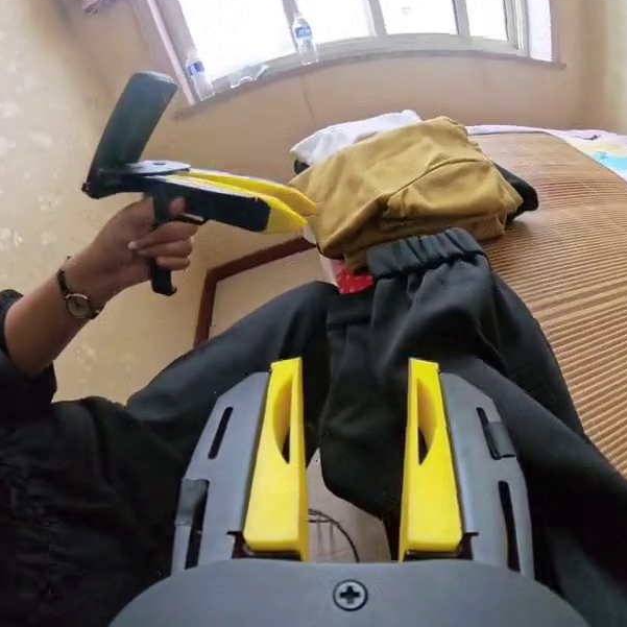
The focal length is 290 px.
Input: closer one? the spot at 548,265 / the spot at 176,442
Output: the spot at 176,442
Input: which one closer to camera, the spot at 449,584 or the spot at 587,396?
Output: the spot at 449,584
Input: In three-dimensional space, how far apart are the spot at 220,141 and the spot at 449,584?
Output: roughly 1.590 m
Input: The spot at 433,511 is how far from the camera?
Output: roughly 0.053 m
Input: Which one is closer up, the spot at 583,248 or the spot at 220,141?
Output: the spot at 583,248
Input: Judging from the image, how far is the spot at 587,396 from the spot at 583,248?
Output: roughly 0.302 m
